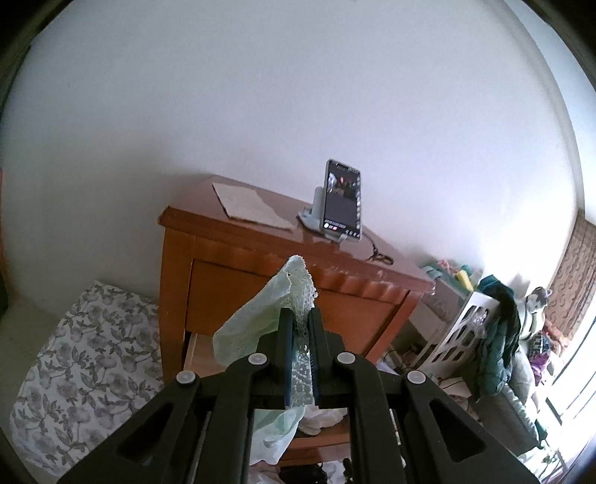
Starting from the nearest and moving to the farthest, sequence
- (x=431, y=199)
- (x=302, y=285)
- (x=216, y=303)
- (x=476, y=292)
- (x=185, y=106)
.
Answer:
(x=302, y=285)
(x=216, y=303)
(x=185, y=106)
(x=476, y=292)
(x=431, y=199)

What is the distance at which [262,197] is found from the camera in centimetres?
50.3

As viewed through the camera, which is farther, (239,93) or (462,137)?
(462,137)

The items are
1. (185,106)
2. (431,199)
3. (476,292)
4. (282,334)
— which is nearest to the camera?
(282,334)

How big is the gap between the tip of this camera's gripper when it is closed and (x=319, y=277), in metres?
0.218

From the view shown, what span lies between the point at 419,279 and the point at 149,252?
0.762m

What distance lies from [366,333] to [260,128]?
583mm

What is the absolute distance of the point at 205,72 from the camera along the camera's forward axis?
0.454m

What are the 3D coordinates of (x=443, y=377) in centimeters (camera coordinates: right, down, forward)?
(70.3, 58.5, 82.1)

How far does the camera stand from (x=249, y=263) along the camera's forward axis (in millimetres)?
313

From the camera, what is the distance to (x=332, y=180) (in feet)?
1.287

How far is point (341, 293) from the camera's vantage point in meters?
0.373

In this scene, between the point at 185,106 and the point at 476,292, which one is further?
the point at 476,292

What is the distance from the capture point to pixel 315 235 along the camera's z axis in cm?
35.2

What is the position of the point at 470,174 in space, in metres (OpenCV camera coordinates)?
(0.742, -0.350, 0.722)

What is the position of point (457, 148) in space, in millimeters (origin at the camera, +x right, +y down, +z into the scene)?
(639, -427, 669)

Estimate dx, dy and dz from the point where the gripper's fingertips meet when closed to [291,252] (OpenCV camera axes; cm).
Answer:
(-0.7, -4.0, 16.3)

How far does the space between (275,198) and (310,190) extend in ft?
0.502

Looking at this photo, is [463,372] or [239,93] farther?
[463,372]

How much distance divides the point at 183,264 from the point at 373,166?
2.035 ft

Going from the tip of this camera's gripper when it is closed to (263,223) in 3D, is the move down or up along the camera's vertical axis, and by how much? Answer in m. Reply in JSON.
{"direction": "up", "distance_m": 0.079}

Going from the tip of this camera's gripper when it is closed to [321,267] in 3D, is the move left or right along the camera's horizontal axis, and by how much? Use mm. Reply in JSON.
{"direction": "right", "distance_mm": 36}

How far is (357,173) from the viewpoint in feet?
1.388

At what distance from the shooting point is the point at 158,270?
67.3 cm

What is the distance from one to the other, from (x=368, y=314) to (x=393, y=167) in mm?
515

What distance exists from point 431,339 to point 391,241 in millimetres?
445

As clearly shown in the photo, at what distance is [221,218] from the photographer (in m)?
0.272
